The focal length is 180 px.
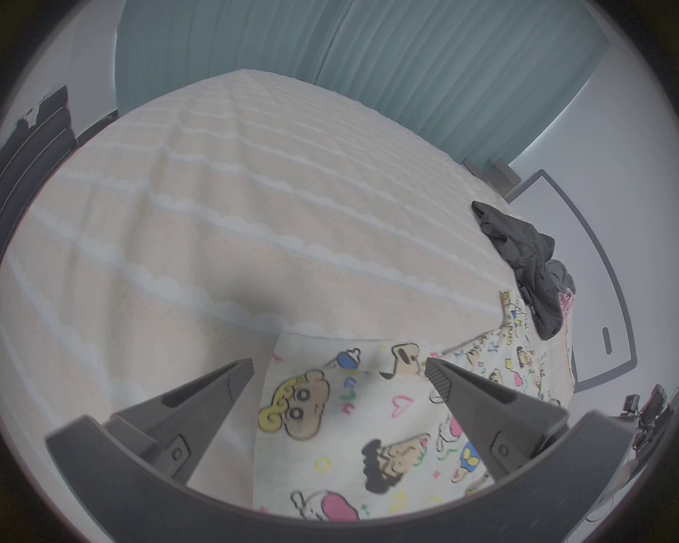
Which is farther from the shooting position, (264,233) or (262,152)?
(262,152)

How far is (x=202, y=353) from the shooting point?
0.095 meters

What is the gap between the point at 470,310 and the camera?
0.231 metres

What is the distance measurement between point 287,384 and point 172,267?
0.120m

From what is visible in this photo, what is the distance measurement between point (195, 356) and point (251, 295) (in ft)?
0.189

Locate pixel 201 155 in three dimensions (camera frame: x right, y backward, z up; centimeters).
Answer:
(-17.4, -17.4, 14.8)

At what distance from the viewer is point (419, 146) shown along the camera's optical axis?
2.126 feet

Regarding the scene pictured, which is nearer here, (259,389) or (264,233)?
(259,389)

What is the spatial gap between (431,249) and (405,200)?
10.4cm

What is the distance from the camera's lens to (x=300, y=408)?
10.0 centimetres

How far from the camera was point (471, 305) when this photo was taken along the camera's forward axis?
0.785 ft

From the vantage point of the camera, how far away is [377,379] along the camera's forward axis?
126mm

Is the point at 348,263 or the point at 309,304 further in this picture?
the point at 348,263

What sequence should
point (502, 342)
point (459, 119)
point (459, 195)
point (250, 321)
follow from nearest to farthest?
point (250, 321)
point (502, 342)
point (459, 195)
point (459, 119)

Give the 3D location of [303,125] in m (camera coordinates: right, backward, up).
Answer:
(-0.073, -0.314, 0.300)

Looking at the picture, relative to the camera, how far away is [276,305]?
0.435 ft

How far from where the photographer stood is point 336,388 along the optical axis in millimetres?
114

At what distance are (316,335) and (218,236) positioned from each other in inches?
4.56

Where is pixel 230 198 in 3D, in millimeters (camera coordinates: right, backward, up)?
(-109, -162, 74)

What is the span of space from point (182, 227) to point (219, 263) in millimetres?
52

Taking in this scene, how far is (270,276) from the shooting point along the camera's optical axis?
0.466ft

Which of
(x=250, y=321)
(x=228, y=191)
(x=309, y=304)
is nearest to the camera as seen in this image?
(x=250, y=321)

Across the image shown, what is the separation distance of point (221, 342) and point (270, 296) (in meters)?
0.048
